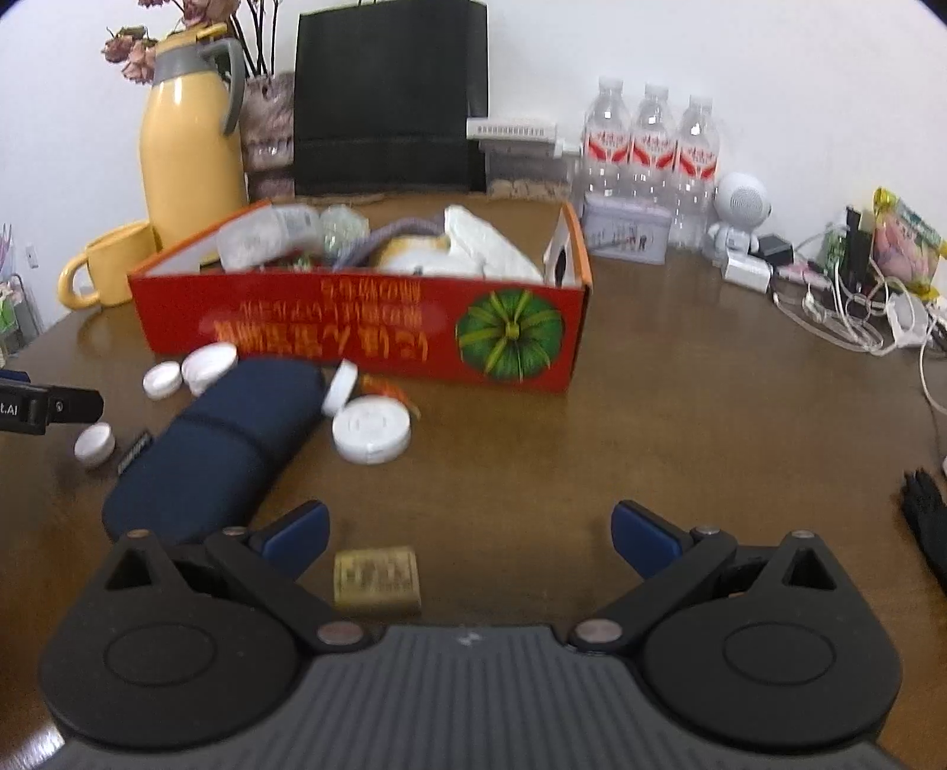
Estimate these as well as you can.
To reach the cap @ (373, 429) starting at the navy pouch, which would be the wrong way to move in the image, left or right?
Options: right | left
left
If this were one lens of a stereo pair, which would show the larger disparity between left and right images: the cap @ (373, 429) or the small yellow block @ (373, 581)?
Options: the small yellow block | the cap
the small yellow block
Drawing a vertical divider line midway between the cap @ (373, 429) and the navy pouch, which side of it is the cap @ (373, 429) on, left or right?
Options: left | right
right
With scissors working down from the picture's top, which of the small yellow block @ (373, 581) or the cap @ (373, 429) do they reach first?
Options: the cap | the small yellow block
the cap
